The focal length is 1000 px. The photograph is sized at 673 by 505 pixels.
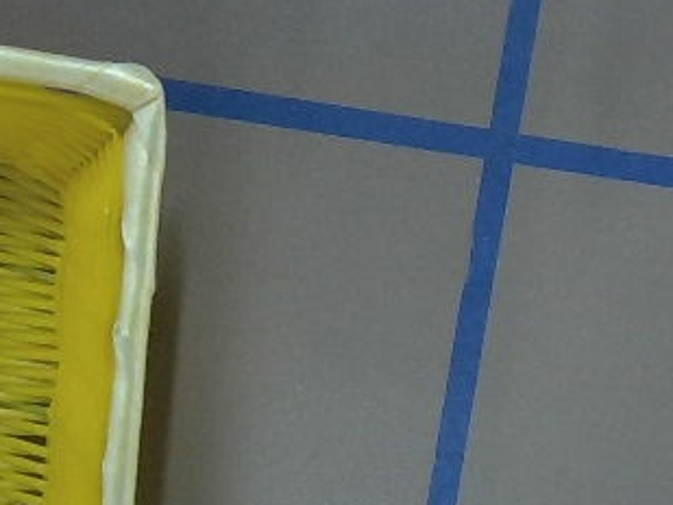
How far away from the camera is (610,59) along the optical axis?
33.8 centimetres

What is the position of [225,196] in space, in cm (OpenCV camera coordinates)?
(-3.7, -1.9, 34.0)

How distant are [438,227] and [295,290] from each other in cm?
5.3

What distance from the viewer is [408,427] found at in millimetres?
343

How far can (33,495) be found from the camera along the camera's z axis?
335 millimetres

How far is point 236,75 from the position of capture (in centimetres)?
33.8

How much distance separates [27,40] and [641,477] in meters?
0.256

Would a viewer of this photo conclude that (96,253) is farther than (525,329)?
No

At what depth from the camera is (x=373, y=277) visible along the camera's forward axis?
0.341 metres

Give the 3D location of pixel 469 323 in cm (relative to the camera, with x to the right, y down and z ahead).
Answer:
(4.5, 2.4, 34.1)

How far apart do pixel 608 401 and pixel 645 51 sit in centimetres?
12.0

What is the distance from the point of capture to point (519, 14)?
0.337 metres

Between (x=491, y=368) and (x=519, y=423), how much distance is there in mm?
21

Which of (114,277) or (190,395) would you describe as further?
(190,395)

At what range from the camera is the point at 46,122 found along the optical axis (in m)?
0.283

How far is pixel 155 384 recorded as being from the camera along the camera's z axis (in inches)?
13.45

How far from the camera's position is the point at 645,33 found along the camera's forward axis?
13.27 inches

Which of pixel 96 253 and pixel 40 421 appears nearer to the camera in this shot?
pixel 96 253

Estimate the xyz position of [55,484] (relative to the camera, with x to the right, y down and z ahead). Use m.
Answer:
(-0.089, 0.073, 0.319)

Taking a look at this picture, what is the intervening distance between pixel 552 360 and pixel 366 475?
75 mm

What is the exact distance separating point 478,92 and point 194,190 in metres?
0.101
